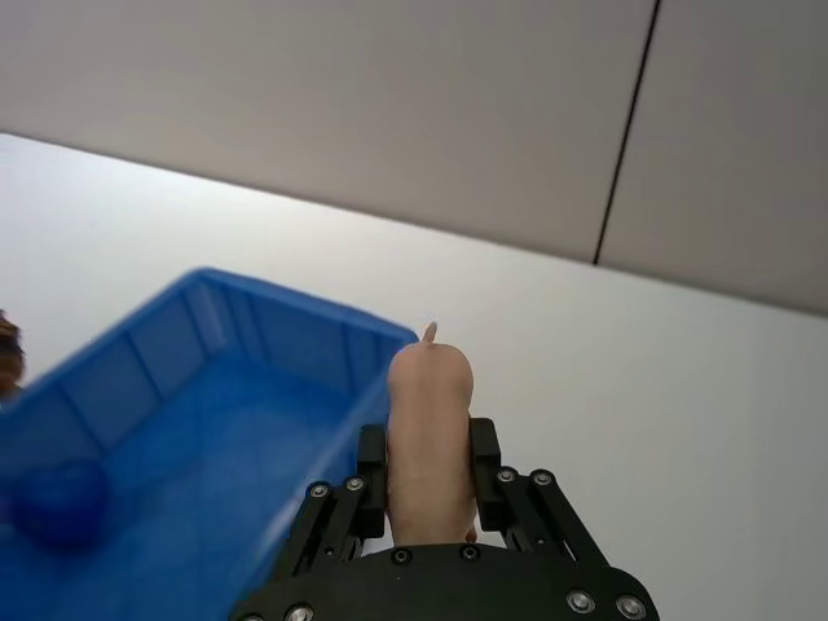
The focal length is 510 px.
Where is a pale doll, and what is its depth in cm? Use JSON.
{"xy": [432, 387], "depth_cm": 16.9}
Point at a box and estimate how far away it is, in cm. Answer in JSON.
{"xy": [259, 286], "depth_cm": 34.0}
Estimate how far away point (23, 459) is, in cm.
27.3
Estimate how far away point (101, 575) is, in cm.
26.4
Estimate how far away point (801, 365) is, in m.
0.371
